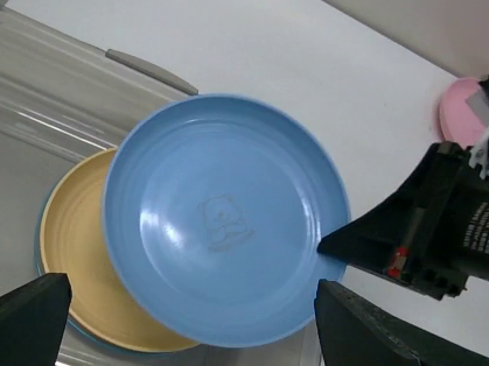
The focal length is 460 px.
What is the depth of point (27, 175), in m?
0.432
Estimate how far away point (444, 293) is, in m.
0.314
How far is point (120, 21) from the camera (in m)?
0.544
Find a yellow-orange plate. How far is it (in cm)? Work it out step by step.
Pixel: (79, 274)
Endpoints: (64, 176), (138, 351)
Span in pixels = sqrt((138 - 64)**2 + (351 - 176)**2) = 190 px
Actual span ~ 16.3 cm
Depth = focal length * actual span / span in pixels = 460 * 16.3 / 190 = 39.5 cm
